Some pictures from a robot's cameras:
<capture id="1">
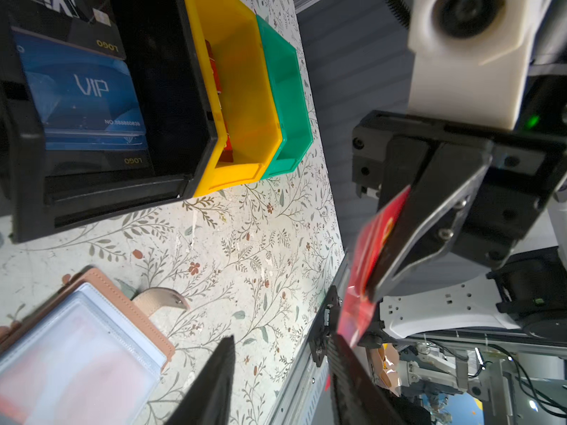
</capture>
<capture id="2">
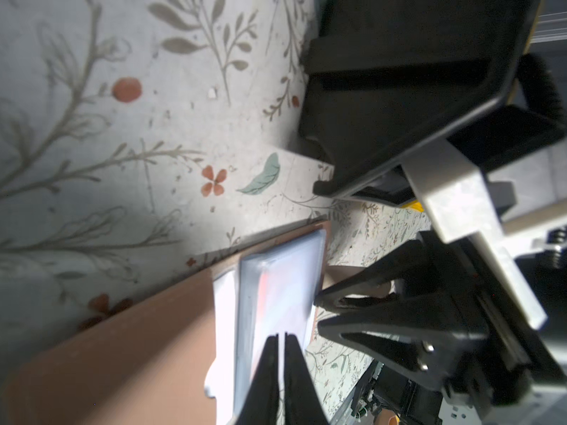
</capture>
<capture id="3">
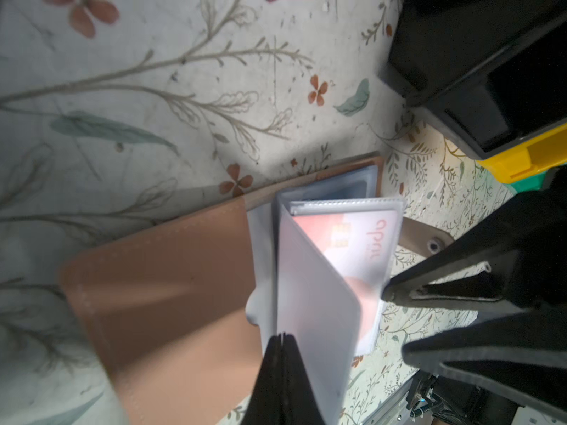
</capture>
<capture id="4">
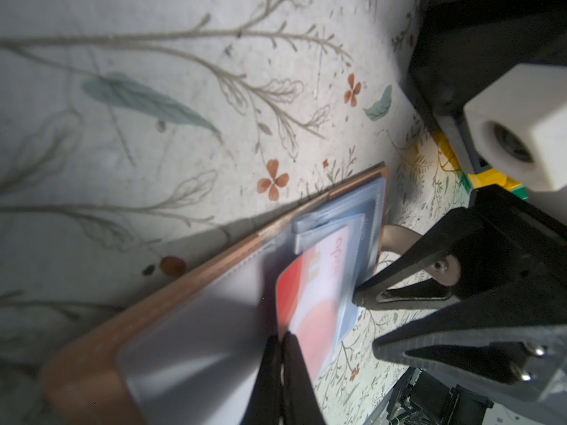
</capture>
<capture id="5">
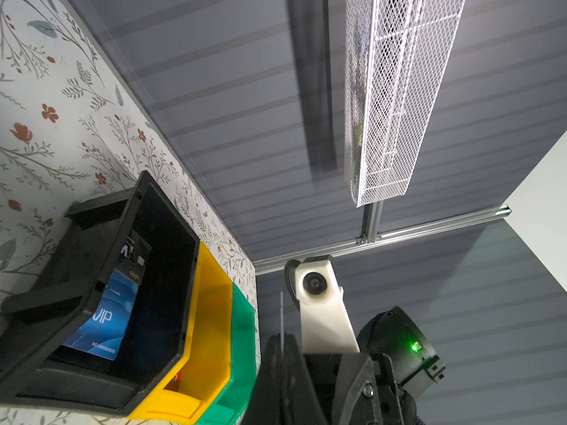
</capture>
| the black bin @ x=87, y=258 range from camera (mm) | 196 |
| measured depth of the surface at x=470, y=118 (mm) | 551 |
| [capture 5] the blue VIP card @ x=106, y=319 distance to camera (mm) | 225 |
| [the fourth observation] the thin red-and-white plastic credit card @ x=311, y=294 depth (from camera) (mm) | 110 |
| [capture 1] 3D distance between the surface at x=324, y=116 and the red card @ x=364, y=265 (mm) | 701 |
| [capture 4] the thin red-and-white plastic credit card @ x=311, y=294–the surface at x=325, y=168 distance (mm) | 54 |
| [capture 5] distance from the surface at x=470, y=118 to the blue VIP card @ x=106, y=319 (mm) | 742 |
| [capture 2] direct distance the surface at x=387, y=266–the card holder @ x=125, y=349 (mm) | 142 |
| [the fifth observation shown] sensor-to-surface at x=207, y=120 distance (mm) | 466 |
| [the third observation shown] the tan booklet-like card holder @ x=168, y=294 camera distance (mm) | 85 |
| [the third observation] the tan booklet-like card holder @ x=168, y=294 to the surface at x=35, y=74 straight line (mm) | 68 |
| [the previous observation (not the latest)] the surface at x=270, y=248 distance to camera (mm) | 89 |
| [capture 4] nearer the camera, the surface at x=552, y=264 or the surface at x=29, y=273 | surface at x=29, y=273 |
